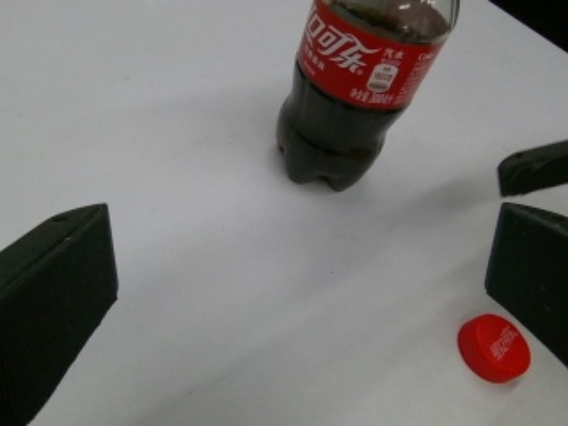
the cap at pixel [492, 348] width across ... 3.1 centimeters
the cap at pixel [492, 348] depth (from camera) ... 17.8 centimeters
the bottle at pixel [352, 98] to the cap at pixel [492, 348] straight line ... 13.2 centimeters
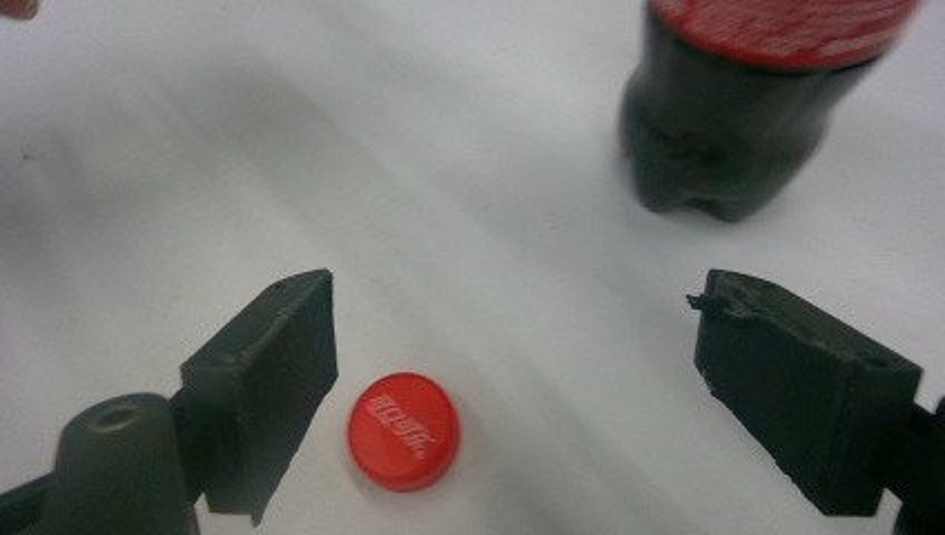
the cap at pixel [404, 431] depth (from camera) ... 12.7 centimeters
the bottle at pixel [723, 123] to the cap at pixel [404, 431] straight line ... 11.8 centimeters
